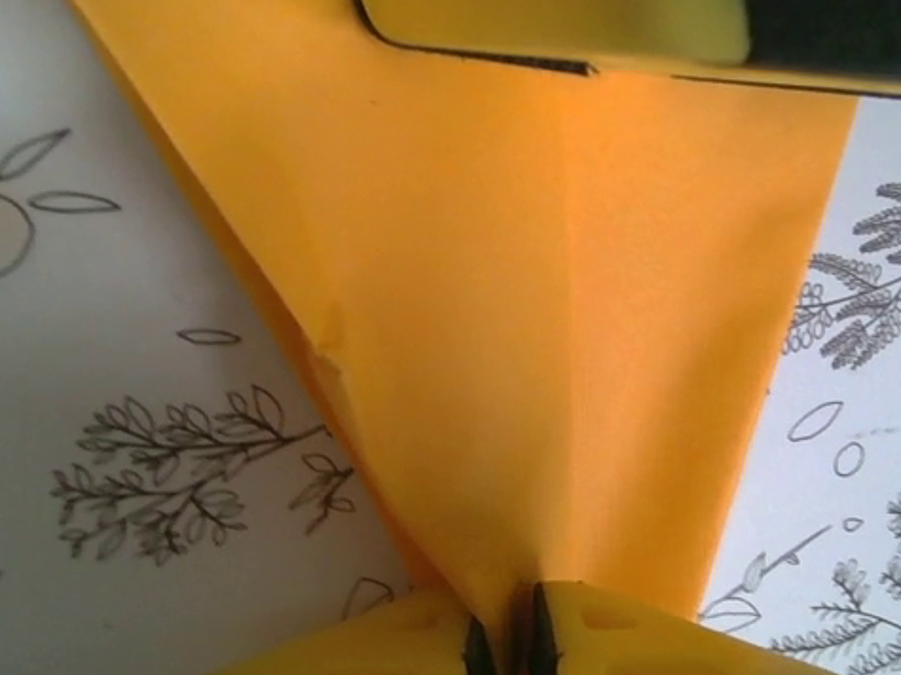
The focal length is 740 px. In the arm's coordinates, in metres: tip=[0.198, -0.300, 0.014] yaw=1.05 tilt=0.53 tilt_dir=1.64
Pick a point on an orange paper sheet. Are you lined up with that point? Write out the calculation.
Orange paper sheet: pixel (526, 275)
Where the gripper would land: (511, 614)
Offset right in the image ≈ 0.001 m
Offset up in the image ≈ 0.043 m
Image right, in the arm's axes = (cos(yaw), sin(yaw)) = (cos(1.05), sin(1.05)) = (0.498, 0.867)
Image up, in the arm's axes = (-sin(yaw), cos(yaw)) = (-0.867, 0.498)
Move = offset right * image right + offset up * image up = 0.001 * (0.498, 0.867) + 0.043 * (-0.867, 0.498) = (-0.037, 0.022) m
Target = tip + move = (0.198, -0.300) + (-0.037, 0.022) = (0.161, -0.278) m
Distance to move = sqrt((-0.037)^2 + 0.022^2) = 0.043 m
Lined up (within 0.02 m)? 0.043 >= 0.02, so no
